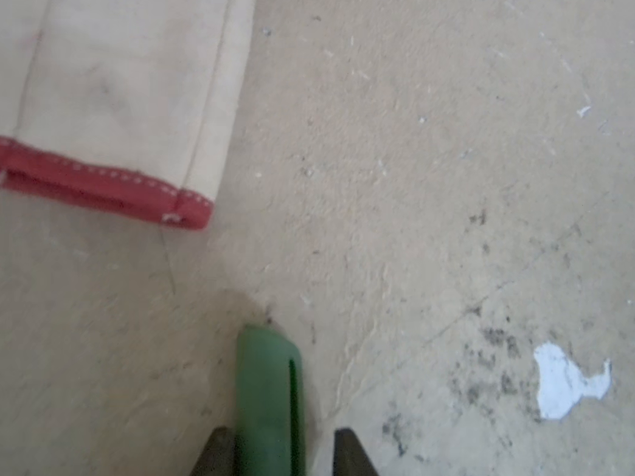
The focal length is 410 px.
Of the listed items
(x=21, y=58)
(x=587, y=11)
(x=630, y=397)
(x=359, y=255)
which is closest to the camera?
(x=21, y=58)

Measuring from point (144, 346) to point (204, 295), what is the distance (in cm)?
1.8

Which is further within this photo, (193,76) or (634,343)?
(634,343)

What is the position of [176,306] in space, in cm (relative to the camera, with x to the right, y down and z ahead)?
(-3.5, 1.6, 9.9)

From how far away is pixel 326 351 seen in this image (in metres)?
0.111

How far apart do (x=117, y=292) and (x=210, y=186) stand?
33 millimetres

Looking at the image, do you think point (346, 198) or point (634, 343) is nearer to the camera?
point (346, 198)

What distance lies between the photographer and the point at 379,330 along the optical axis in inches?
4.59

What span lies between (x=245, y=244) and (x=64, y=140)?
4.8 centimetres

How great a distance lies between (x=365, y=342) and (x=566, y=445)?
0.071 metres

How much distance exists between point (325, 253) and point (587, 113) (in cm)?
11.3

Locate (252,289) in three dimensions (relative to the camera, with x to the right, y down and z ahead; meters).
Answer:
(-0.017, 0.013, 0.106)

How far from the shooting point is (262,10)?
0.118 m

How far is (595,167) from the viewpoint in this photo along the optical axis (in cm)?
15.3

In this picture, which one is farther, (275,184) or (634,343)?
(634,343)

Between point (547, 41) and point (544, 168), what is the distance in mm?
46

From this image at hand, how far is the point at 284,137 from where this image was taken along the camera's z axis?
0.377ft

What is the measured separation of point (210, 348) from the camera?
10.1cm

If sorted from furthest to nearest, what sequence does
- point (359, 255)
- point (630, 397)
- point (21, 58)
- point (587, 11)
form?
point (587, 11) > point (630, 397) > point (359, 255) > point (21, 58)

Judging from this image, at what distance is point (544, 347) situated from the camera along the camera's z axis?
0.135 meters

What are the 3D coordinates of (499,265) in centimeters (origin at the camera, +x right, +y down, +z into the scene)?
(5.6, 0.8, 13.3)

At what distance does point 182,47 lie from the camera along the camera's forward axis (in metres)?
0.095

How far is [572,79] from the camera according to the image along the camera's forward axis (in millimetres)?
156
